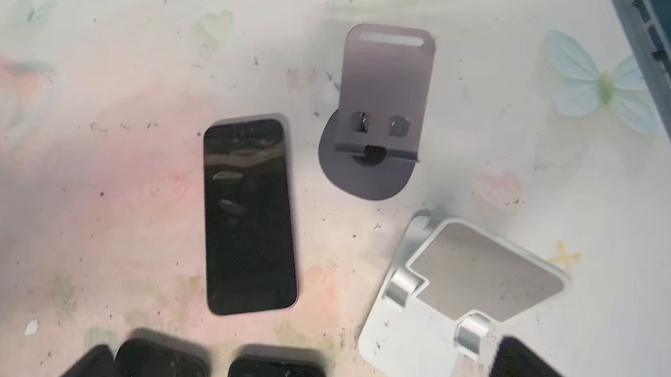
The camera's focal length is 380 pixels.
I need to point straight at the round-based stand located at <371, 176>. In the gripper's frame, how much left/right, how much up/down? 6.5cm right and 8.6cm down.
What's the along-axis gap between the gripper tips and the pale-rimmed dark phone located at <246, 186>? Around 21.1cm.
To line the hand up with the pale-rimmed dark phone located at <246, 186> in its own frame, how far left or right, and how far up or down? 4.1cm left and 8.9cm down.
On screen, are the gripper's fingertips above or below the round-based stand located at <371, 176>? Below.
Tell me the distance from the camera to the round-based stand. Around 33.1cm.
